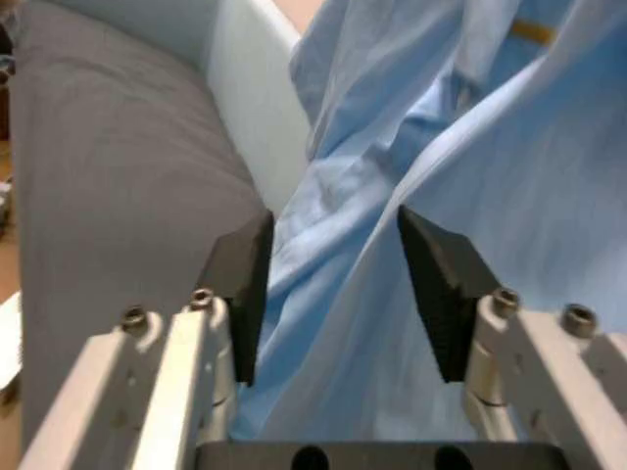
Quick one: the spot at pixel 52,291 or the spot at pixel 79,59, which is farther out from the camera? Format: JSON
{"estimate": "spot at pixel 79,59"}
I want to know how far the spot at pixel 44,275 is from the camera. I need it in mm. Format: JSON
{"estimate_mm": 563}
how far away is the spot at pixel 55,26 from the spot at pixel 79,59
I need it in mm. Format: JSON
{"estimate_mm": 173}
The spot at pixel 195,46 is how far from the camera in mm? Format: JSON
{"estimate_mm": 1373}
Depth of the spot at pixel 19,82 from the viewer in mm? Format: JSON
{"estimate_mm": 799}
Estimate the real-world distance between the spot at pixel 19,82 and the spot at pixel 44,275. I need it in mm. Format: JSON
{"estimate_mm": 490}
